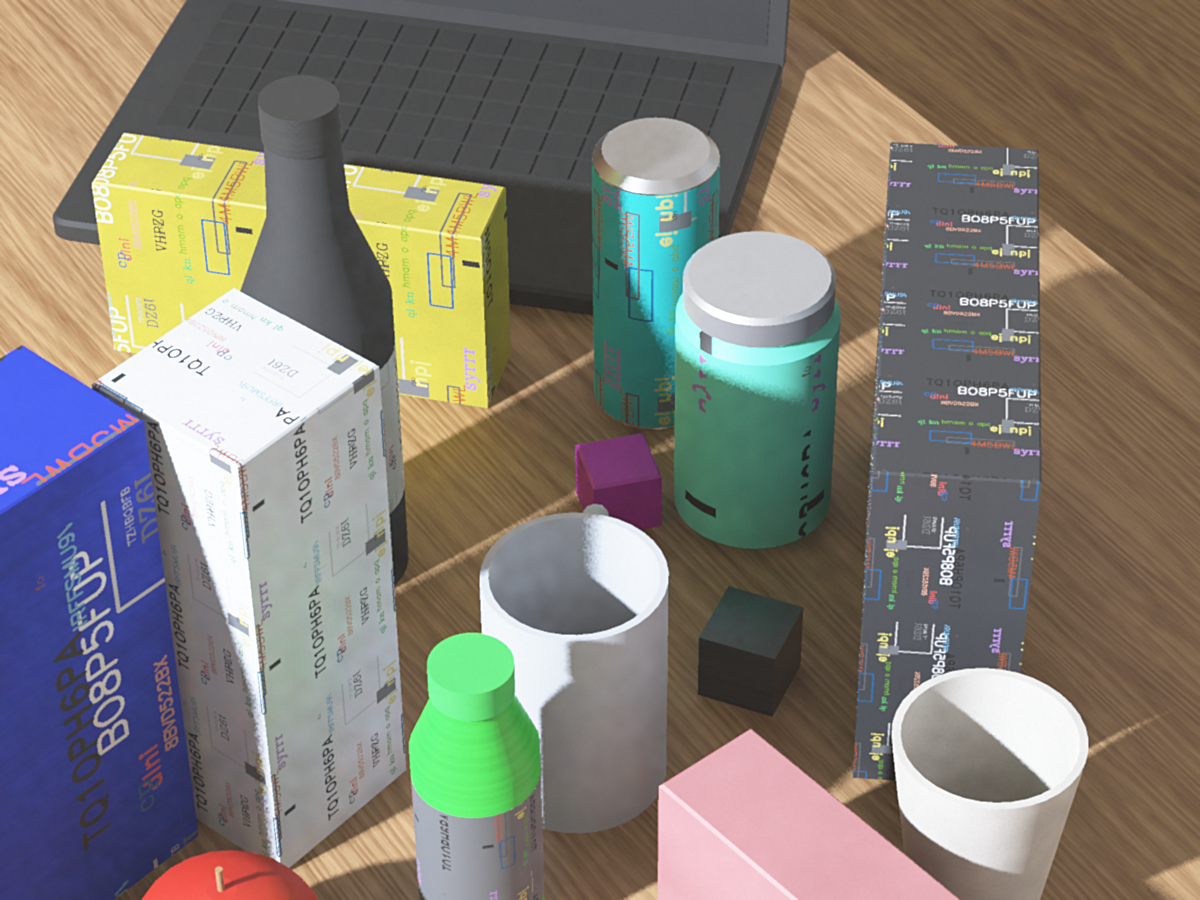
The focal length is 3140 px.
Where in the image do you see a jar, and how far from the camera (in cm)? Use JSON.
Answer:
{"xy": [755, 389], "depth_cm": 124.9}

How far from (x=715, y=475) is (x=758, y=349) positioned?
0.068 metres

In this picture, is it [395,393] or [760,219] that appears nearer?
[395,393]

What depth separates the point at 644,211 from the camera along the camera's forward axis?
1.290m

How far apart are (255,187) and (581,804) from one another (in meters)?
0.330

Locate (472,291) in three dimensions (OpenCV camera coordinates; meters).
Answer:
(-0.054, -0.068, 1.342)

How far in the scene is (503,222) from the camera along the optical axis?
1358 mm

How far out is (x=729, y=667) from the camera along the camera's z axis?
4.040 feet

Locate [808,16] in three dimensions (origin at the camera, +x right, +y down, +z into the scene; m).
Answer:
(0.185, -0.384, 2.787)

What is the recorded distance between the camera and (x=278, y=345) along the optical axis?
1094mm

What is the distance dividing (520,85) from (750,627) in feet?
1.371

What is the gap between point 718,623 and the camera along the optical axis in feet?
4.047

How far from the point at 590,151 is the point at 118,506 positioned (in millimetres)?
496

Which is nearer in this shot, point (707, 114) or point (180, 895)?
point (180, 895)

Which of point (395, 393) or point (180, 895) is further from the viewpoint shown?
point (395, 393)

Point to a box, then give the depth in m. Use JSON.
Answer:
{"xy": [273, 569], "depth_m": 1.088}

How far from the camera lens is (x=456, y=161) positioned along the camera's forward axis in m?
1.505

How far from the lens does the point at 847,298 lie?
1442mm

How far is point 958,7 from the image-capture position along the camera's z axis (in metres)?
2.797
